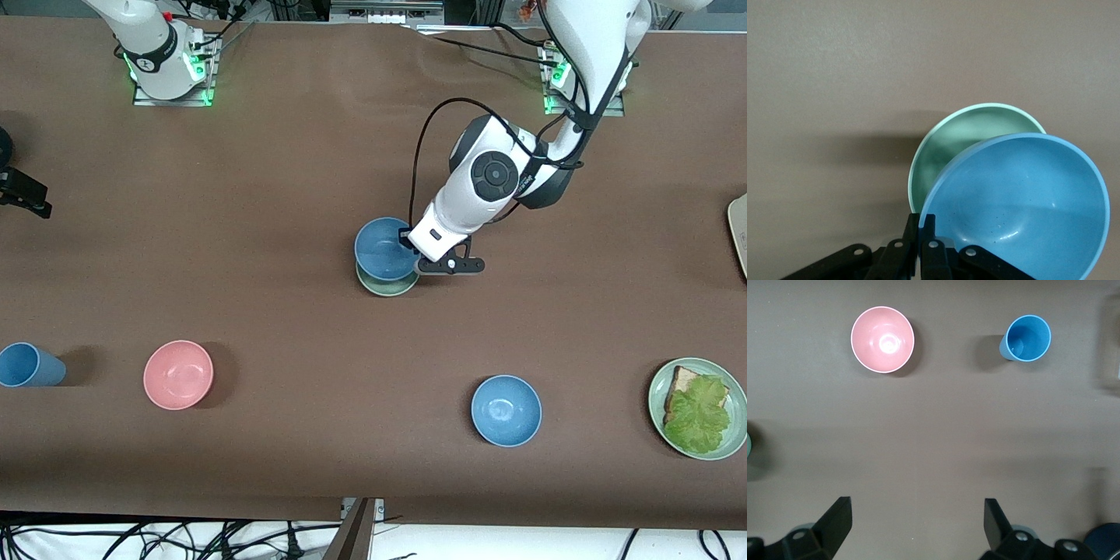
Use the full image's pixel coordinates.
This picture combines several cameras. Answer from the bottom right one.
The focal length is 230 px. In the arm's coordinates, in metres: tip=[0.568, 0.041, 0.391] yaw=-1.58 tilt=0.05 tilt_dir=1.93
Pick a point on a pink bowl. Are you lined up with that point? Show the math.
Pink bowl: at (882, 338)
Where the gripper would land: (936, 423)
Gap right in the image ≈ -0.122 m
Gap up in the image ≈ 0.201 m
Image right, in the arm's axes = (cos(yaw), sin(yaw)) = (cos(-1.58), sin(-1.58)) = (-0.009, -1.000)
Image up, in the arm's axes = (-sin(yaw), cos(yaw)) = (1.000, -0.009)
Move = gap right · image right + gap up · image up = -0.122 · (-0.009, -1.000) + 0.201 · (1.000, -0.009) = (0.202, 0.120) m
Goal = tip + move = (0.568, 0.041) + (0.202, 0.120) = (0.770, 0.161) m
Length of the move = √(0.202² + 0.120²) = 0.235 m
Lined up (within 0.02 m)? 0.235 ≥ 0.02, so no
